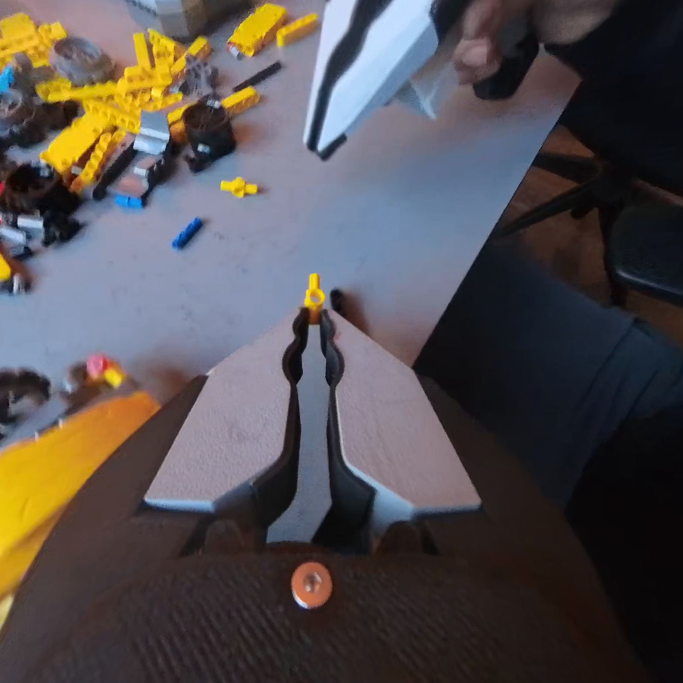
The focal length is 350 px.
The surface at (445, 482) sits 7 cm from the camera.
The depth at the black beam at (336, 298) is 19 cm.
The distance from the surface at (528, 113) to the black beam at (336, 298) is 21 cm.
Of the surface at (536, 476) and the surface at (306, 366), the one in front from the camera's view is the surface at (306, 366).
As for the surface at (351, 485) and the surface at (675, 475), the farther away is the surface at (675, 475).
